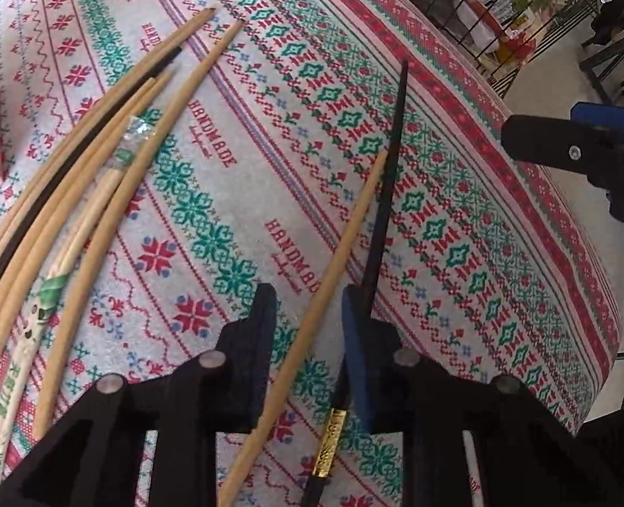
In this image, the depth of the black chopstick @ 389,172 is roughly 160 mm.
From the lens, the patterned tablecloth @ 224,128 is about 145 mm away.
The bamboo chopstick @ 350,238 is at a depth of 147 mm.
